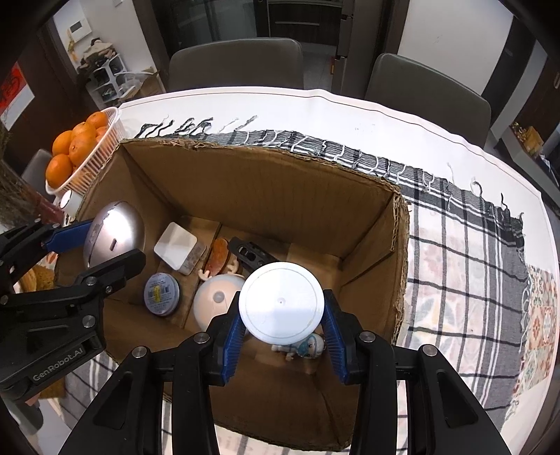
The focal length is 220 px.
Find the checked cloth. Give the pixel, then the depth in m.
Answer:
(466,266), 0.236 m

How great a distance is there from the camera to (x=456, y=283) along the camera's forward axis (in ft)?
0.752

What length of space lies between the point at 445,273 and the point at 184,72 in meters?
0.705

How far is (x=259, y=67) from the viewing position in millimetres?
374

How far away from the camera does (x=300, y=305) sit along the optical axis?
0.091 metres

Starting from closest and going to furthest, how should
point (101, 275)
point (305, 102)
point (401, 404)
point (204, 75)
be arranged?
1. point (101, 275)
2. point (401, 404)
3. point (305, 102)
4. point (204, 75)

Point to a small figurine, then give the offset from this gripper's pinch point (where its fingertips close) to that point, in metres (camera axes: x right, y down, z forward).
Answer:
(303, 347), offset (0.018, 0.062, 0.055)

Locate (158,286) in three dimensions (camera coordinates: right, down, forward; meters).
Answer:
(-0.141, 0.051, 0.212)

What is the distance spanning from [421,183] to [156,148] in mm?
360

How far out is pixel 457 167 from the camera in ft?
1.008

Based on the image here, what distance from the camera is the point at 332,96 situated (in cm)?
37.8

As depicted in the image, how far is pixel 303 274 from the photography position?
0.098 m

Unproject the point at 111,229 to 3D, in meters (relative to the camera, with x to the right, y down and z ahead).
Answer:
(-0.116, -0.008, 0.111)

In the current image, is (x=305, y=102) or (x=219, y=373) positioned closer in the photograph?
(x=219, y=373)

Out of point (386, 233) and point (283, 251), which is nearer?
point (386, 233)

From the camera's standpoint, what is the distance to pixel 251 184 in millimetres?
156

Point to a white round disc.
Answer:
(281, 303)

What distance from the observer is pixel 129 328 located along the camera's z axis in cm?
13.5

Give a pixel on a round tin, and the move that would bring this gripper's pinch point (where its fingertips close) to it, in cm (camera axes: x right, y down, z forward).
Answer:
[162,291], offset (-13.7, 1.9, 8.1)

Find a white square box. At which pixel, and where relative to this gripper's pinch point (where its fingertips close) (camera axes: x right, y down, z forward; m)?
(177, 252), offset (-0.119, -0.024, 0.091)

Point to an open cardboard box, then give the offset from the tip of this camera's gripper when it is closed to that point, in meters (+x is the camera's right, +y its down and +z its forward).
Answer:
(245, 182), offset (-0.029, -0.080, 0.027)

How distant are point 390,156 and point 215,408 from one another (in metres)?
0.387

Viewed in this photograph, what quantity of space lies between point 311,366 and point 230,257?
15.2 centimetres
